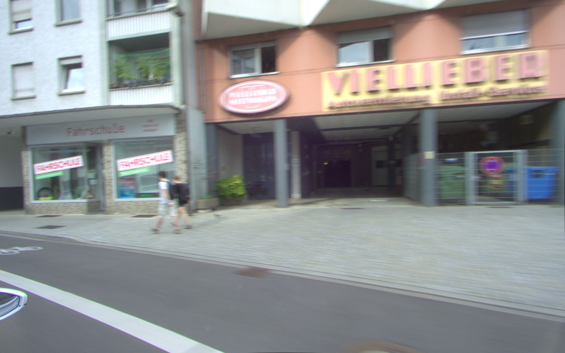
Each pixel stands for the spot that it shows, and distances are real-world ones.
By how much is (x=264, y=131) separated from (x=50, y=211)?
1023 centimetres

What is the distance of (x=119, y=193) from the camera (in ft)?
39.0

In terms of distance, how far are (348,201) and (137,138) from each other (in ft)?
30.7

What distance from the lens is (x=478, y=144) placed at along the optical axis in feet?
57.7

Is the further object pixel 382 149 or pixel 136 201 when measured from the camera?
pixel 382 149

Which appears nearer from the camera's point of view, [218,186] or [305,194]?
[218,186]

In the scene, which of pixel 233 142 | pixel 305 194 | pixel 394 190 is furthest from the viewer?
pixel 394 190

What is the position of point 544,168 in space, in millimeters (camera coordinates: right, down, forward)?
(9126, -438, 10085)

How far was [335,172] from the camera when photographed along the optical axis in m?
43.4

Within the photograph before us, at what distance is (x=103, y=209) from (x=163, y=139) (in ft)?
14.9

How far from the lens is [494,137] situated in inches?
560

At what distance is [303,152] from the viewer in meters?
17.0

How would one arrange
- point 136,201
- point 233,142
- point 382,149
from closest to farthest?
1. point 136,201
2. point 233,142
3. point 382,149

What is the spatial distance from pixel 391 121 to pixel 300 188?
17.9 ft

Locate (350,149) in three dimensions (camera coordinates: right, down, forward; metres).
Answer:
(5.92, -2.74, 25.42)

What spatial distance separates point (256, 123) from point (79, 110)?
6.67 meters

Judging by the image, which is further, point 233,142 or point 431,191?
point 233,142

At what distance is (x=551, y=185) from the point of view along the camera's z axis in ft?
33.1

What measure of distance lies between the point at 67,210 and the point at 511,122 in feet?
65.0

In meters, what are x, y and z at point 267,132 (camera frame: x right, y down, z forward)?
(-0.80, -2.55, 15.51)

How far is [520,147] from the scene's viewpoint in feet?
40.3

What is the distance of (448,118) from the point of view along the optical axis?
42.6 ft

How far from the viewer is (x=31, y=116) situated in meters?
11.2
